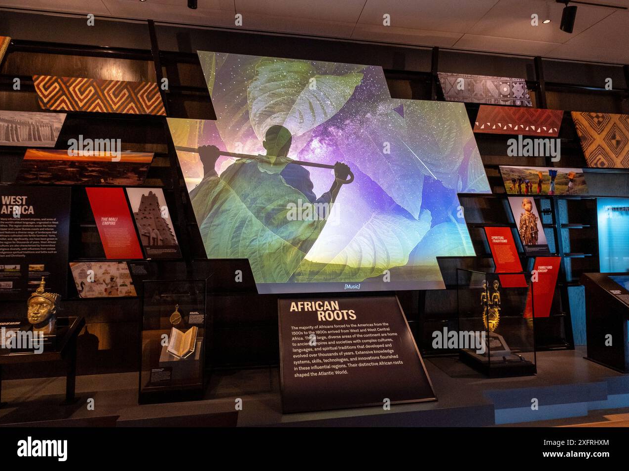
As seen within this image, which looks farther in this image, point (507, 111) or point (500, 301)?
point (507, 111)

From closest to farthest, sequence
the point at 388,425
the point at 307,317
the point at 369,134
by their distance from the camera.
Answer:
1. the point at 388,425
2. the point at 307,317
3. the point at 369,134

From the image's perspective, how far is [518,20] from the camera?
3.03 meters

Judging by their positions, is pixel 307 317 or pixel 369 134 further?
pixel 369 134

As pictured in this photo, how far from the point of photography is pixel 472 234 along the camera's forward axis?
344 cm

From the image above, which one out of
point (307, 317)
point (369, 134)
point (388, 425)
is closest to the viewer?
point (388, 425)

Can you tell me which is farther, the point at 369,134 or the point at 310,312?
the point at 369,134

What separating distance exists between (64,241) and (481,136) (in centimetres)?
394

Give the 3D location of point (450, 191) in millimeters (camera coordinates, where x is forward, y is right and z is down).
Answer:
(3216, 1267, -408)

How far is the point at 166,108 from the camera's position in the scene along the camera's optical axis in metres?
2.93

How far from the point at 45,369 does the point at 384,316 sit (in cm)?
280

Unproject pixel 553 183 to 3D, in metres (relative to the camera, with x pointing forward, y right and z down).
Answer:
(3.46, 2.41, -0.53)

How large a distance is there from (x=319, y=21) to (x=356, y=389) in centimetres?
301

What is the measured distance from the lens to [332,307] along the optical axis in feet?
8.82

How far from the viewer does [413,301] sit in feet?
11.1

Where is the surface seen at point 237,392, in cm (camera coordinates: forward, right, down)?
(249, -56, 114)

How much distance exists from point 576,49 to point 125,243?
15.4 feet

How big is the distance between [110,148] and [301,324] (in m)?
2.20

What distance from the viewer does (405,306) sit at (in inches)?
132

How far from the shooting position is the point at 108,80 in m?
2.87

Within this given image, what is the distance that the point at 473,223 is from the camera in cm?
336

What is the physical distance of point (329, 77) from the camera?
3094 millimetres

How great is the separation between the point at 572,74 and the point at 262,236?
12.4 feet
